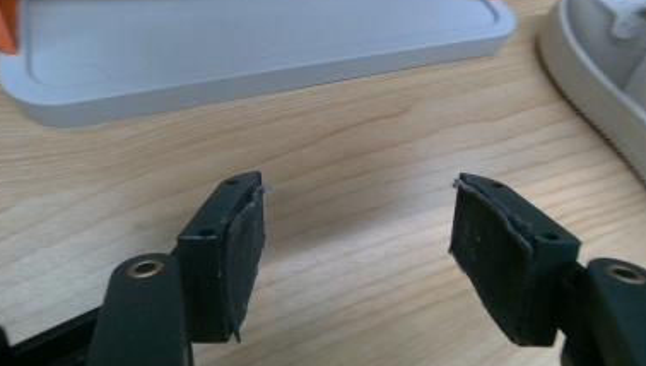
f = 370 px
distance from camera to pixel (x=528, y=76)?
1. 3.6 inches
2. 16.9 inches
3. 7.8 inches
3
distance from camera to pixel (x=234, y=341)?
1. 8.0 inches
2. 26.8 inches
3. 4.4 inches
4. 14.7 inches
3
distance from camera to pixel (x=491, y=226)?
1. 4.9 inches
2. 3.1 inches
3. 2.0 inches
2
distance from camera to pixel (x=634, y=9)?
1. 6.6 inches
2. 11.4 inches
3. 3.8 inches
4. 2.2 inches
1
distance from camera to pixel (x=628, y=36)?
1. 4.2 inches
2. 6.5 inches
2
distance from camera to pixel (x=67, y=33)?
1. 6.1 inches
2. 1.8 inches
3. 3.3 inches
1
